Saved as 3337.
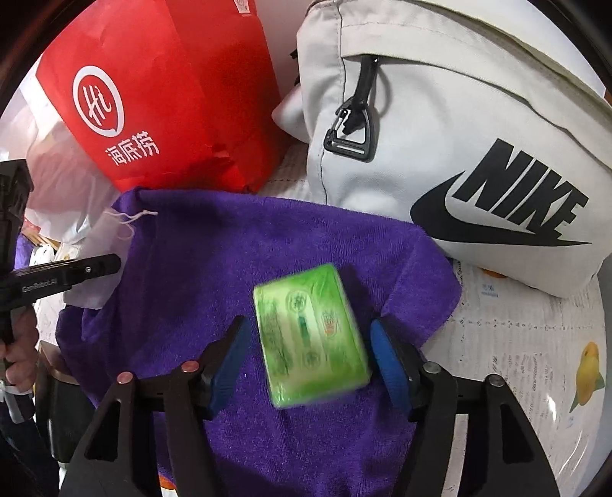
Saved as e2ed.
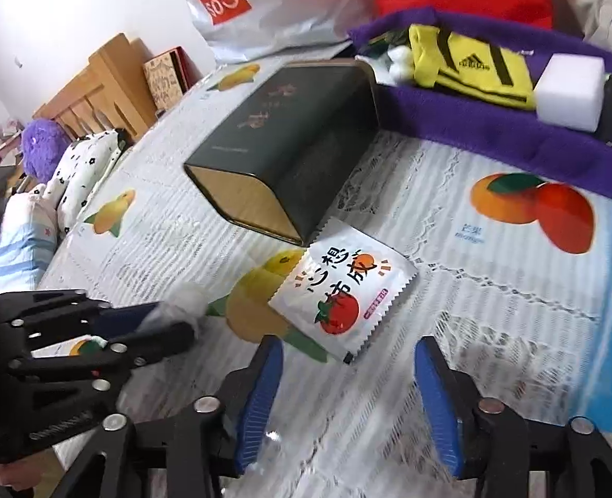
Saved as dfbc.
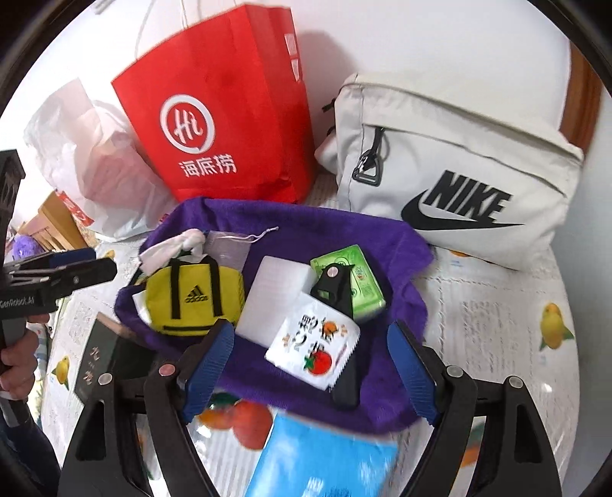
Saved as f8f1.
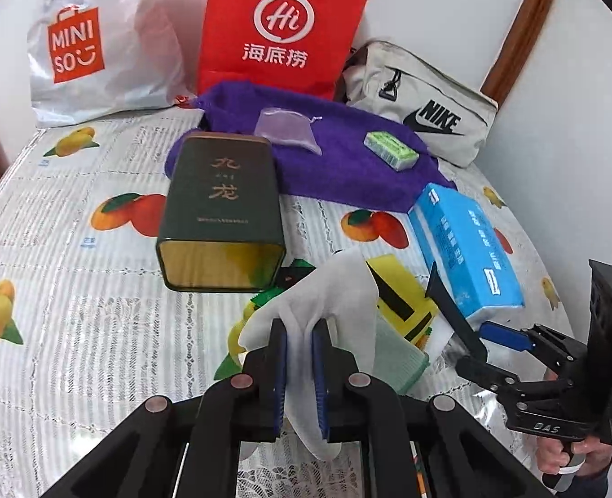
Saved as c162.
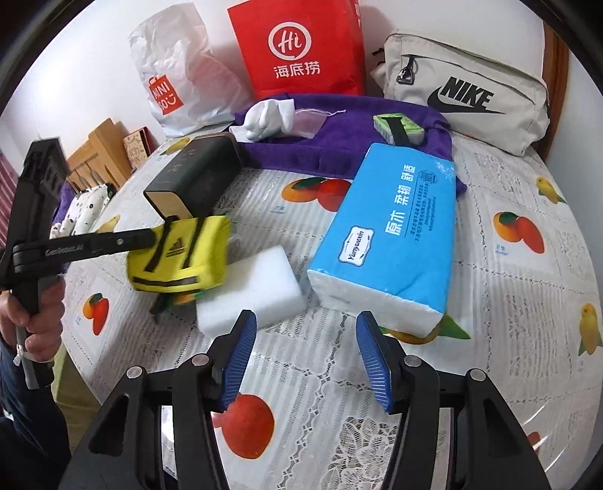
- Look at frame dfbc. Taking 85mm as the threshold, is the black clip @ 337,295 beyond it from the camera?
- yep
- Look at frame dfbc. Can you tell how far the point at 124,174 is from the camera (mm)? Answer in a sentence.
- Seen from the camera, the point at 124,174 lies at a depth of 274mm.
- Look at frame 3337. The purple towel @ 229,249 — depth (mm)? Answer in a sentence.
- The camera sees the purple towel @ 229,249 at a depth of 185mm.
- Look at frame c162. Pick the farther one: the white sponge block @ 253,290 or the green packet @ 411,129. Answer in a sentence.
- Given the white sponge block @ 253,290 and the green packet @ 411,129, the farther one from the lens is the green packet.
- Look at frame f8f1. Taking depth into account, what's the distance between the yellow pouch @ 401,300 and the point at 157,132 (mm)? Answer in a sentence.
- The Euclidean distance from the yellow pouch @ 401,300 to the point at 157,132 measures 334mm.
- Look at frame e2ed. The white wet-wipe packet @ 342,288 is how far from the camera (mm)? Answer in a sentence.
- The camera sees the white wet-wipe packet @ 342,288 at a depth of 170mm.
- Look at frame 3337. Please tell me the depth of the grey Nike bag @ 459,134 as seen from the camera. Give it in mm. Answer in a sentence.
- The range from the camera to the grey Nike bag @ 459,134 is 88mm.
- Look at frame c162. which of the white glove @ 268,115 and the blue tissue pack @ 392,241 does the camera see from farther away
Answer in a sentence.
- Of the pair the white glove @ 268,115 and the blue tissue pack @ 392,241, the one farther out is the white glove.
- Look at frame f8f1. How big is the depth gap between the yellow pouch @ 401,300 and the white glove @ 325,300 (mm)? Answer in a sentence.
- Measured from the camera, the yellow pouch @ 401,300 sits behind the white glove @ 325,300 by 60mm.
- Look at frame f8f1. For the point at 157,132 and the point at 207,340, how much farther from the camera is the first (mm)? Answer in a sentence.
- Along the viewing axis, the point at 157,132 lies beyond the point at 207,340 by 121mm.
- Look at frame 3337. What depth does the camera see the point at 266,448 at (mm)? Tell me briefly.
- The depth at the point at 266,448 is 112mm.
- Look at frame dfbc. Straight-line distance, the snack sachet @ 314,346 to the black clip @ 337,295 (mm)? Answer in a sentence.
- Going straight from the snack sachet @ 314,346 to the black clip @ 337,295 covers 53mm.
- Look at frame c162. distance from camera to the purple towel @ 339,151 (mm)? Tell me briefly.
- The depth at the purple towel @ 339,151 is 238mm.
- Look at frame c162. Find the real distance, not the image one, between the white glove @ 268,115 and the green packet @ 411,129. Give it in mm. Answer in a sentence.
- The straight-line distance between the white glove @ 268,115 and the green packet @ 411,129 is 202mm.
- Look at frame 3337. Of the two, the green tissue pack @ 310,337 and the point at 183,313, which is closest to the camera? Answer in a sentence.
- Of the two, the green tissue pack @ 310,337 and the point at 183,313, the one nearest the camera is the green tissue pack @ 310,337.
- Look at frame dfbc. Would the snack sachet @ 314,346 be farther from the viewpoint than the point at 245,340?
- nope
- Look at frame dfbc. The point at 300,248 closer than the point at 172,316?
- nope
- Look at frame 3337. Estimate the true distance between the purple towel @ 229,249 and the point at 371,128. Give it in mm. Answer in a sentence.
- A straight line from the purple towel @ 229,249 to the point at 371,128 would be 139mm long.
